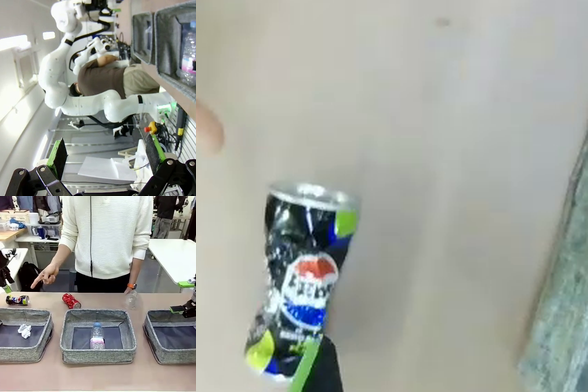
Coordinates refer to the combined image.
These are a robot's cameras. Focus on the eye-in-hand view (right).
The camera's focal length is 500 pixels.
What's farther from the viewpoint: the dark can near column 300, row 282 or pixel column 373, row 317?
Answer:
Pixel column 373, row 317
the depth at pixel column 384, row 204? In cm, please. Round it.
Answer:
30 cm
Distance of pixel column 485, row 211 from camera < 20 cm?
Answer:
No
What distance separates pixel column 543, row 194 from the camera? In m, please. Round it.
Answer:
0.29 m
